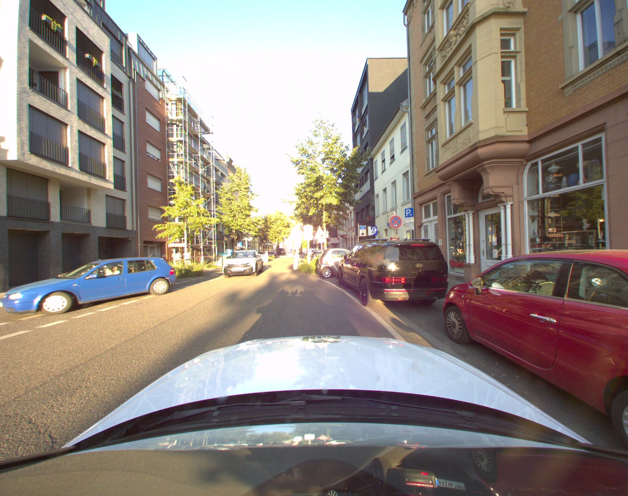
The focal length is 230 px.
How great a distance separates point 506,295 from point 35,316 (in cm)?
1044

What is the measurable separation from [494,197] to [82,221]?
21.7m

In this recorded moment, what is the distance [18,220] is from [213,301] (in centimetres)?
1204

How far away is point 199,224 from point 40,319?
9965 mm

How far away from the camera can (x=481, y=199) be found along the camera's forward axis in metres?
8.77

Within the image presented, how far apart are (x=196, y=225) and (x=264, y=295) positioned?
1037 cm

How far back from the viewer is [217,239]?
3331 cm

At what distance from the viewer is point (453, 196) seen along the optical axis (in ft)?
29.4

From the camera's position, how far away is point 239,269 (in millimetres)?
13136

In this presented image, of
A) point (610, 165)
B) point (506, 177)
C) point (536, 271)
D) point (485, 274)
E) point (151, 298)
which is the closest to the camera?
point (536, 271)

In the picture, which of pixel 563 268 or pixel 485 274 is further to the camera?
pixel 485 274

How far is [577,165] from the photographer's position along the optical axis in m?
5.69

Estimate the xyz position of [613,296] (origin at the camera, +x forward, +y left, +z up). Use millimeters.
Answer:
(1926, -2418, -404)

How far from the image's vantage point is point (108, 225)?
1627 centimetres

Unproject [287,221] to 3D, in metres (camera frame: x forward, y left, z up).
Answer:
(67.50, 8.92, 7.11)

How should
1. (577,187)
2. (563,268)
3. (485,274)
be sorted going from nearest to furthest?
(563,268) → (485,274) → (577,187)

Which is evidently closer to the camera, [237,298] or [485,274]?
[485,274]

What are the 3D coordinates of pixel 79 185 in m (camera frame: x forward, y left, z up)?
(14.29, 14.54, 3.64)

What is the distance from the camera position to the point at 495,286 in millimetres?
3026

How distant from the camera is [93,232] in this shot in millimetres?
14939

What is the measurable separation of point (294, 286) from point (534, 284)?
25.6ft

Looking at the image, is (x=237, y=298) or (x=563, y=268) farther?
(x=237, y=298)

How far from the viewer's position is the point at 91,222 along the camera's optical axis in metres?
14.8
